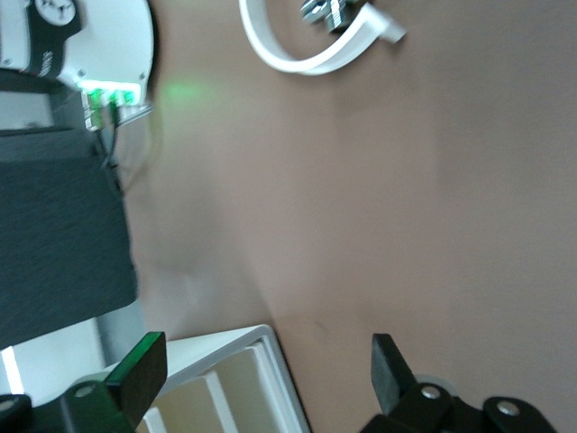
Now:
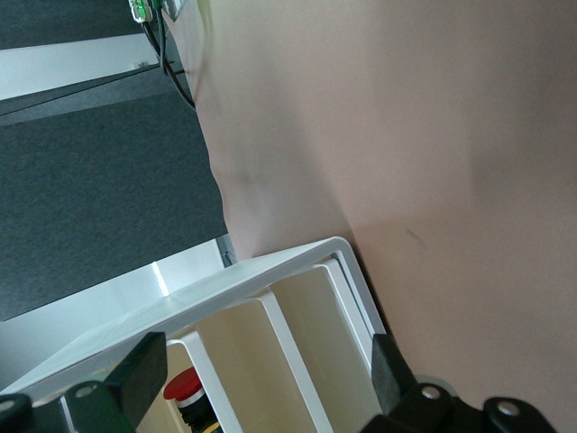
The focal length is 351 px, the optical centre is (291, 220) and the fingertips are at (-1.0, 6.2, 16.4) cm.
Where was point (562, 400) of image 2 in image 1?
out of view
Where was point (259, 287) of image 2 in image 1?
[206, 367]
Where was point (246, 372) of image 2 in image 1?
out of view
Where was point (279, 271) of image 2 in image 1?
[224, 351]
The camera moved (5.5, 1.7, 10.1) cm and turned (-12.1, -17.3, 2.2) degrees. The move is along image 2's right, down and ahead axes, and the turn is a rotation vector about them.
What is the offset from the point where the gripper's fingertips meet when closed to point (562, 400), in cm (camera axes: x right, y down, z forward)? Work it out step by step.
Match in image 1: out of view, so can't triangulate
Depth by eye ≈ 19.0 cm
Right of the camera ≈ 14.8 cm
Down from the camera ≈ 9.9 cm
Offset = (right, down, depth) - fingertips = (14.8, 9.9, 19.0) - (-1.0, 6.2, 16.4) = (15.8, 3.7, 2.6) cm
Between the fingers? no
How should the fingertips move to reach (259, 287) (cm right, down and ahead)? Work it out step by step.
Match in image 1: (206, 367)
Lens distortion: small
With the camera's turn undone = (206, 367) rotated by (12.1, 17.3, -2.2) degrees = (320, 284)
Parallax in x = 320 - 259 = 61 px
Pixels from centre = 320 - 291 = 29 px
Depth = (focal length × move right - pixels from centre × move ahead) / parallax = (351 × 5.5 - 29 × 10.1) / 61 = (1930.5 - 292.9) / 61 = 1637.6 / 61 = 26.8 cm
Right of the camera = (x - centre x) × depth / focal length = (259 - 291) × 26.8 / 351 = -2.4 cm
Down from the camera = (y - centre y) × depth / focal length = (287 - 220) × 26.8 / 351 = 5.1 cm
Offset = (right, down, depth) - fingertips = (-2.4, 5.1, 26.8) - (-1.0, 6.2, 16.4) = (-1.4, -1.1, 10.4) cm
Between the fingers? no
